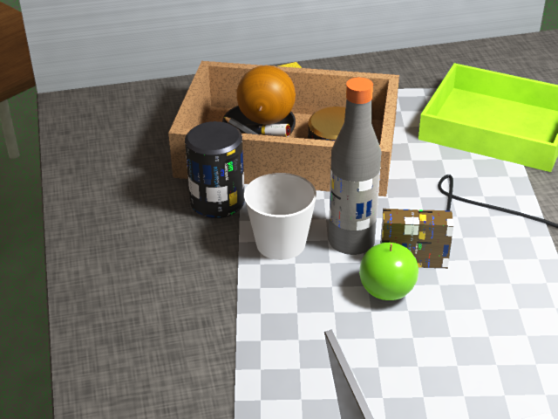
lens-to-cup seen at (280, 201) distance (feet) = 3.9
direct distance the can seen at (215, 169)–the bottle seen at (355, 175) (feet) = 0.6
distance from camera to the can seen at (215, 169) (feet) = 3.9
